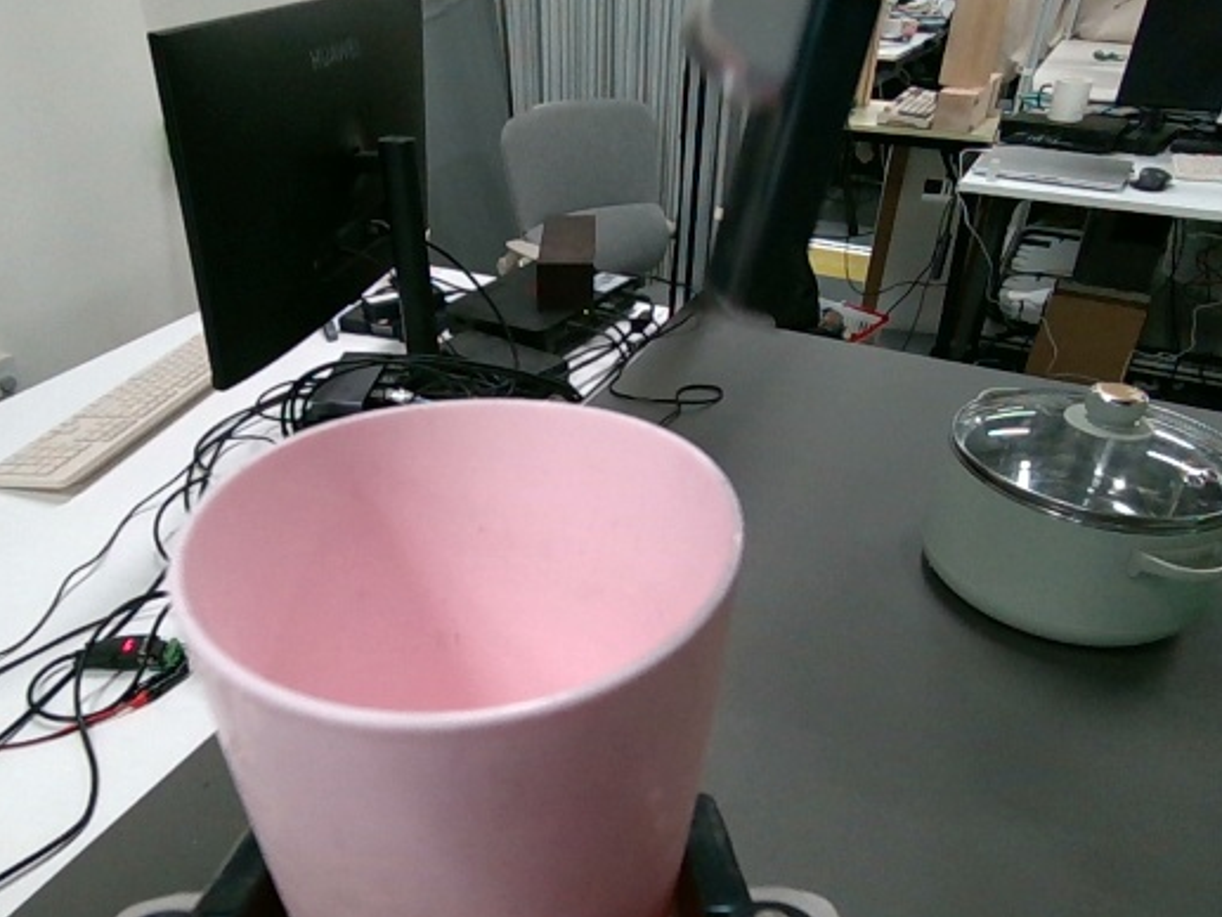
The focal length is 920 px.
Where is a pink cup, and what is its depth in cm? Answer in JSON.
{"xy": [452, 610], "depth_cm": 15.8}
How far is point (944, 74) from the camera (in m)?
2.364
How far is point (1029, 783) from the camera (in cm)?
66.7
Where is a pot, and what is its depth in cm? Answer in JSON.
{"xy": [1088, 511], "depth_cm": 70.0}
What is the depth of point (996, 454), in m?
0.770
